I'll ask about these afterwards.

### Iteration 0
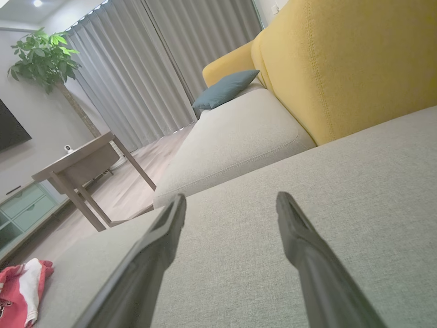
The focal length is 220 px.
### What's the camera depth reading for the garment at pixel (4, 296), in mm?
405 mm

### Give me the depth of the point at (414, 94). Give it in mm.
485 mm

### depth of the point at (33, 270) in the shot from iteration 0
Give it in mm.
468 mm

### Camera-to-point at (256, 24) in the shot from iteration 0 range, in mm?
3380 mm


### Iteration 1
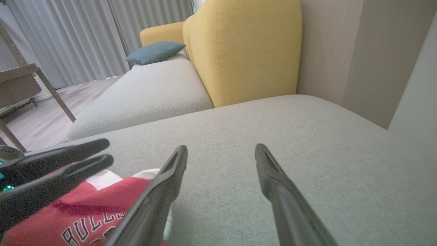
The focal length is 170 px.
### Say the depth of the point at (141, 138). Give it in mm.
369 mm

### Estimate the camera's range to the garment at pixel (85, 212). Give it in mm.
173 mm

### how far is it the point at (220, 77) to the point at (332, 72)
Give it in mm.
337 mm


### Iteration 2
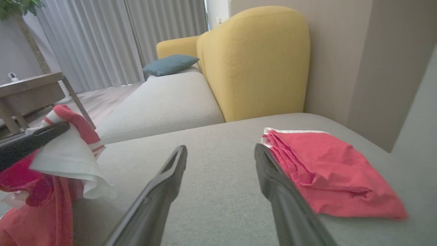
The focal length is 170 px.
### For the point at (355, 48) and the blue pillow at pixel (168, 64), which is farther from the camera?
the blue pillow at pixel (168, 64)

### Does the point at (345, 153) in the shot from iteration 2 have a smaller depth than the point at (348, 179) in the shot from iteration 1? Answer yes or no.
no

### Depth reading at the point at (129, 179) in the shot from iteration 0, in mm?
2630 mm


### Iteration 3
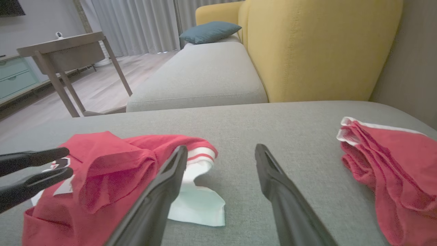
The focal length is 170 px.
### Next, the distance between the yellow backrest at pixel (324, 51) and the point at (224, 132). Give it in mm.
372 mm

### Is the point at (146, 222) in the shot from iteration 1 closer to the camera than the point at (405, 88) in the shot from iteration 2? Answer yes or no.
yes

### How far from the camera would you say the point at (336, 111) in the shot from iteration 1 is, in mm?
381 mm

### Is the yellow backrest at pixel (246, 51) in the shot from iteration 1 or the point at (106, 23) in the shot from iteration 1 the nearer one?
the yellow backrest at pixel (246, 51) in the shot from iteration 1

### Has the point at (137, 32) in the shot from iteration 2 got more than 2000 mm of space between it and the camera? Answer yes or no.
yes

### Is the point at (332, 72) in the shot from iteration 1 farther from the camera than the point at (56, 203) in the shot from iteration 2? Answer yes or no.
yes

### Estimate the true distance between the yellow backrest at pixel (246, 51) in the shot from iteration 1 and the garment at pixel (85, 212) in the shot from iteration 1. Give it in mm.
529 mm

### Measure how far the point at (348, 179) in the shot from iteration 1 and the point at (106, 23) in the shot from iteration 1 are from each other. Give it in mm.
4090 mm

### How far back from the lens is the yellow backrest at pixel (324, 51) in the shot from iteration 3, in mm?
447 mm

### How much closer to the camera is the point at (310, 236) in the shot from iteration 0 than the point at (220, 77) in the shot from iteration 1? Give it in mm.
485 mm

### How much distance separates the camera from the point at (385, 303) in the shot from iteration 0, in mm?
164 mm

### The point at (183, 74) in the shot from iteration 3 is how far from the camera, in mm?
731 mm

